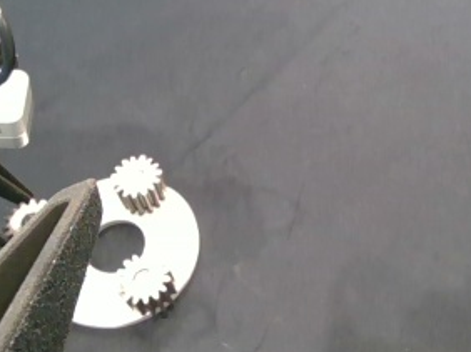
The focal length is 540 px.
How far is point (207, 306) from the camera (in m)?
0.43
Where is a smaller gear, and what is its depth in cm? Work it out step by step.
Pixel: (137, 177)
Edge pixels: (127, 158), (153, 209)
Span in pixels = √((153 − 127)² + (209 − 158)²) = 57 px
True span ≈ 4.6 cm
Depth = focal length × true span / span in pixels = 540 × 4.6 / 57 = 43.6 cm
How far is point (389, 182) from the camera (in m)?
0.47
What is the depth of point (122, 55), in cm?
56.7
